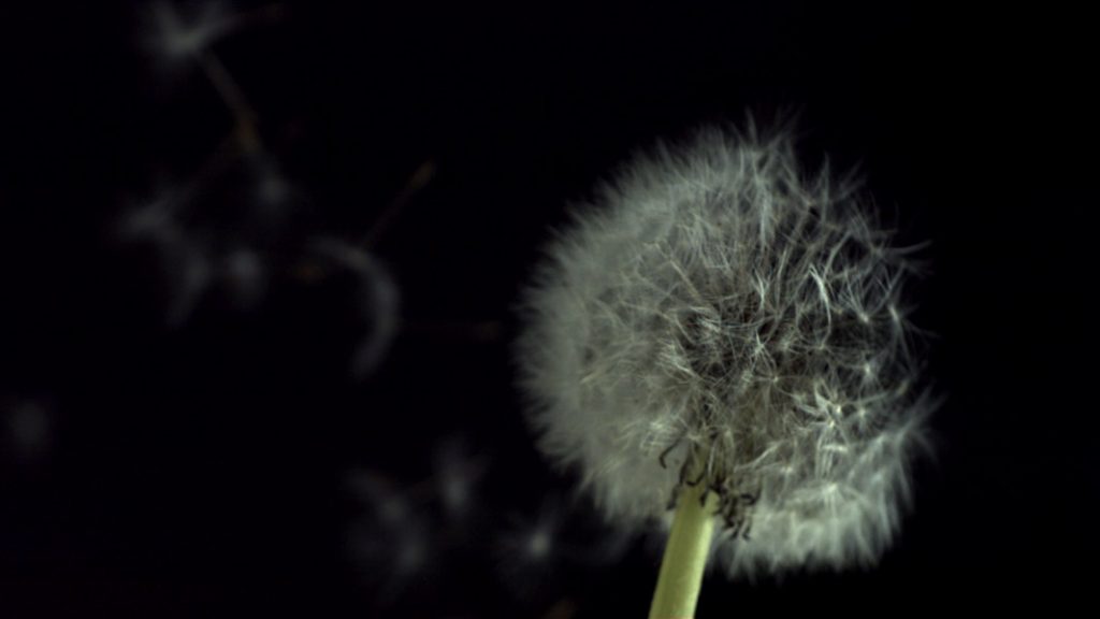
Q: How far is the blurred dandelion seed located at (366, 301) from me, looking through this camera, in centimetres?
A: 14.2 cm
